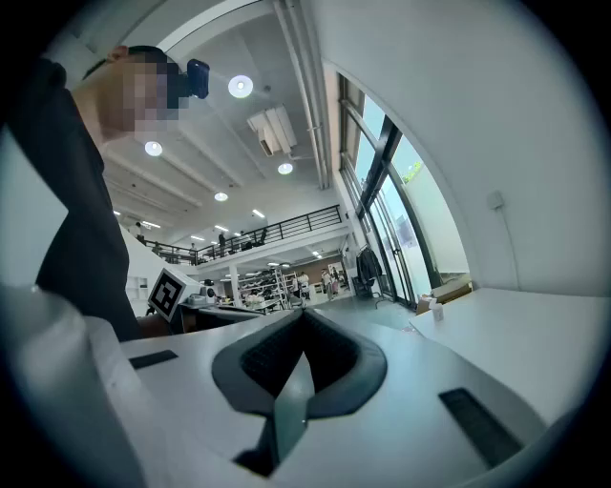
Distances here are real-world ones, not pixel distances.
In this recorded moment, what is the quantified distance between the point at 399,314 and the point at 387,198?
2138 millimetres

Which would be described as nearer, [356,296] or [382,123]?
[382,123]

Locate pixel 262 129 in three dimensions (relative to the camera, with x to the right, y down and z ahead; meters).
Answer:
(-1.163, -3.008, 3.200)

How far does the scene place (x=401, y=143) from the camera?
144.3 cm

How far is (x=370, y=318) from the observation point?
99.32 inches

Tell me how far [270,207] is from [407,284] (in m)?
5.541

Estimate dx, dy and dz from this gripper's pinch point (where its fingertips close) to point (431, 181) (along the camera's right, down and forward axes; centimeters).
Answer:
(136.7, -69.8, 108.4)

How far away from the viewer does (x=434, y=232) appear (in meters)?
1.386

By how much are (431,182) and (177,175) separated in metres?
7.316

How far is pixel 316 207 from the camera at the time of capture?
19.361 feet

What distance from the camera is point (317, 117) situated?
9.706 feet

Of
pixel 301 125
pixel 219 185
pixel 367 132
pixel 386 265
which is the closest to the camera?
pixel 367 132

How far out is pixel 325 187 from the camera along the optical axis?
236.42 inches

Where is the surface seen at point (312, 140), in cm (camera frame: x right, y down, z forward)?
(20.3, -288.7, 363.2)

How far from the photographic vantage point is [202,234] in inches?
252.57

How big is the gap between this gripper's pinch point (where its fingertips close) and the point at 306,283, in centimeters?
592.7

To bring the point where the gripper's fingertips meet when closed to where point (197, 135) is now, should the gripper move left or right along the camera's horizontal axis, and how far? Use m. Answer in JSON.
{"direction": "left", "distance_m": 3.379}

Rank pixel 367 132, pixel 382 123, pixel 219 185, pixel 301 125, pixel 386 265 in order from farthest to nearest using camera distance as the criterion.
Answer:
1. pixel 219 185
2. pixel 301 125
3. pixel 386 265
4. pixel 367 132
5. pixel 382 123

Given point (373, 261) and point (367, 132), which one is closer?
point (367, 132)

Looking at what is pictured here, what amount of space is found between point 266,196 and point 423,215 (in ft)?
18.828

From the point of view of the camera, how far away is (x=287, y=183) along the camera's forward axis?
19.607 ft

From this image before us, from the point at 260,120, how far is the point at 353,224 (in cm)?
401.1

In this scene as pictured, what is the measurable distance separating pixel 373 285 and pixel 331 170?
4.106 metres

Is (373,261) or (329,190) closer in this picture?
(373,261)

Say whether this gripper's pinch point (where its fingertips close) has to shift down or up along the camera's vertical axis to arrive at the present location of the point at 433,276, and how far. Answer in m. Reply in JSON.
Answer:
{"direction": "down", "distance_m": 0.405}

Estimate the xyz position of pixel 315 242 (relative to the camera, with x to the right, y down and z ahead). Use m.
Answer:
(0.393, 0.049, 5.668)

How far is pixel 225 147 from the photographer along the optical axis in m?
4.045
